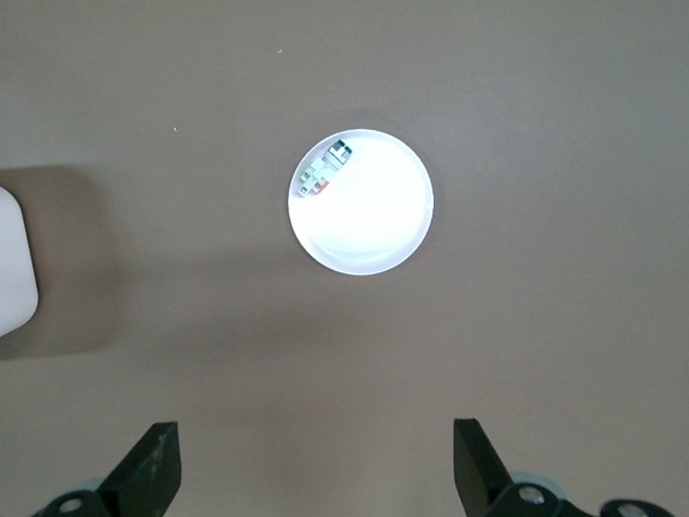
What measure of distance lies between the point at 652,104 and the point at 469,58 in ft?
0.79

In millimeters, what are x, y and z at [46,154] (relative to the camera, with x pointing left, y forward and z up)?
(391, 609, 136)

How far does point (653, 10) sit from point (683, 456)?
59.9 centimetres

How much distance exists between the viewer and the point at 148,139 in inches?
23.74

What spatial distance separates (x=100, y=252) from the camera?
0.63 meters

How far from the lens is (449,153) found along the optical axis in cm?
59.7

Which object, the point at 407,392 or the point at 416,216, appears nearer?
the point at 416,216

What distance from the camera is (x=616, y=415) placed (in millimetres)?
643

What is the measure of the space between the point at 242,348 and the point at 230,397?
2.90 inches

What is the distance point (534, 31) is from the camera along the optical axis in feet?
1.88

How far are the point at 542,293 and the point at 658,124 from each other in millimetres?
257

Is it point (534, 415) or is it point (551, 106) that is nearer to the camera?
point (551, 106)

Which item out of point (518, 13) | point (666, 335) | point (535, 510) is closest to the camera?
point (535, 510)

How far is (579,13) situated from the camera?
56.8cm

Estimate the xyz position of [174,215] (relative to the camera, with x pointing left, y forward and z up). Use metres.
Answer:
(0.225, 0.617, 0.057)

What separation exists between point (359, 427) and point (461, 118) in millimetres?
439

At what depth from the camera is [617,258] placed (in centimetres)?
61.1

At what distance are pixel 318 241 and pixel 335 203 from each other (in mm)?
55

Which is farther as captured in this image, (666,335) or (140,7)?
(666,335)

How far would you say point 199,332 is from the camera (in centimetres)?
64.0

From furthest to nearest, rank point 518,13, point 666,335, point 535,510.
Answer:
1. point 666,335
2. point 518,13
3. point 535,510

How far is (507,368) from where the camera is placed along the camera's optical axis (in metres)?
0.64

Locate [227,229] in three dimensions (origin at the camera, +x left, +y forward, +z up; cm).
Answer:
(15.5, 61.8, 3.8)
